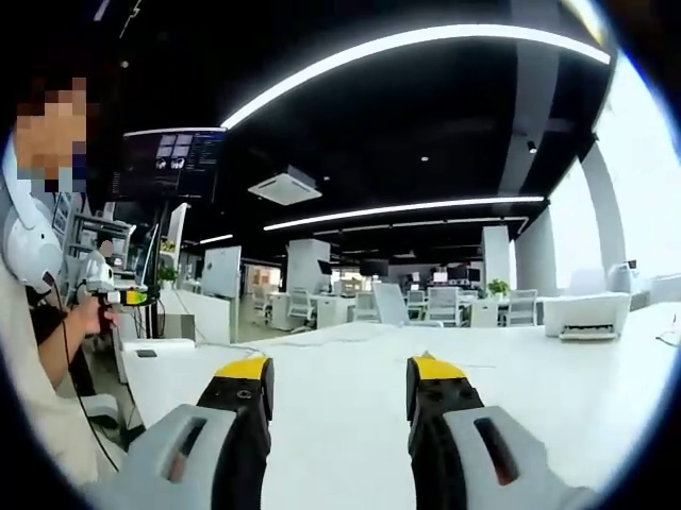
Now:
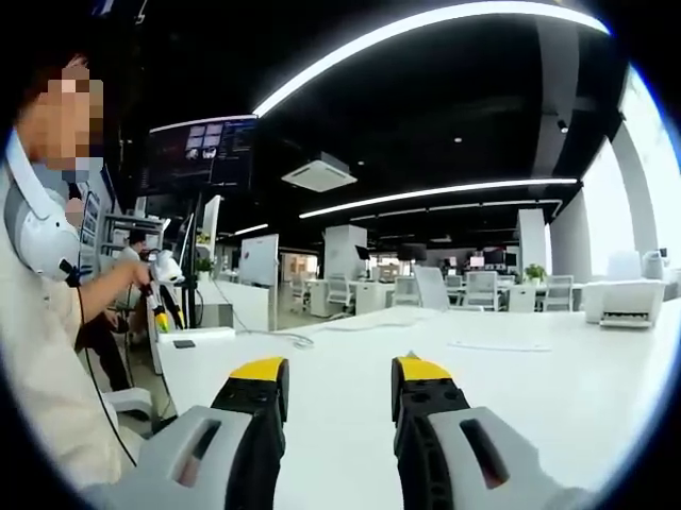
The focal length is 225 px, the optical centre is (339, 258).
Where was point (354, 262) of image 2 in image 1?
[317, 276]
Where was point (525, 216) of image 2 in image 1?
[489, 233]
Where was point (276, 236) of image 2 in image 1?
[238, 248]
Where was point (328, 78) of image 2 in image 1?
[302, 91]
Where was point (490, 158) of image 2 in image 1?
[456, 177]
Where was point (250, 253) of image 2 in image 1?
[213, 264]
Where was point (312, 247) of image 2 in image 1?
[275, 259]
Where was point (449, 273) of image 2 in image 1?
[412, 288]
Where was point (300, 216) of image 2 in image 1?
[264, 228]
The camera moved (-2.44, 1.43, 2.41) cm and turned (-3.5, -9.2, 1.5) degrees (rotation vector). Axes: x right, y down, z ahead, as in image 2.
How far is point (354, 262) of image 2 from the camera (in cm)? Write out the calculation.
Match in image 1: (317, 276)
Lens distortion: small
Corrected for the turn = (317, 276) rotated by (3.5, 9.2, -1.5) degrees = (354, 262)
Shift in x = 354 - 354 = 0 px, too small to triangulate
Depth: about 482.7 cm
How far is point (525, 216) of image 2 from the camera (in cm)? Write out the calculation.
Match in image 1: (489, 233)
Lens distortion: too large to triangulate
Depth: about 396.3 cm
